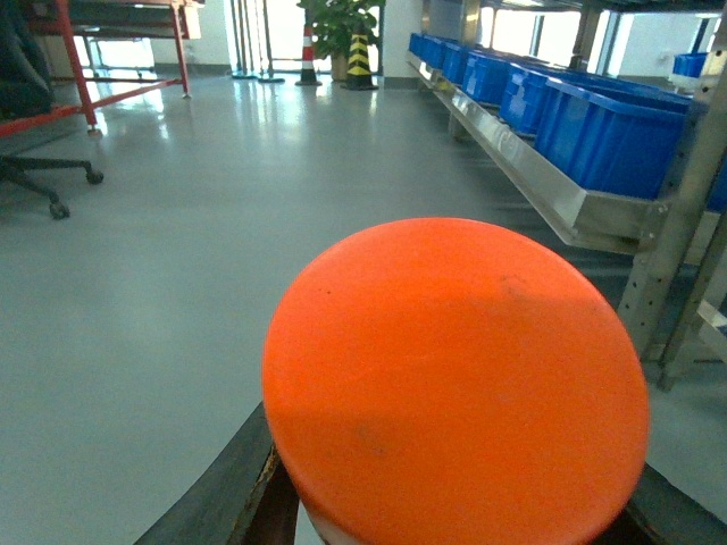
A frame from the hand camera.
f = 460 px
Question: Would the spot at pixel (504,159) be more than 200 centimeters from the camera in this shot? (yes/no)
Answer: No

Question: For the log: distance between the orange disc located at (454,379) and the spot at pixel (541,92), in cm? Leave out the unit.
Answer: 130.4

Question: I want to know how far the orange disc located at (454,379) is from the camera. I need it in cm. Leave out the unit.
Answer: 6.5

Question: How much is the distance from the spot at pixel (623,112) to the spot at pixel (504,159), in cm? Leave out the unit.
Answer: 46.5

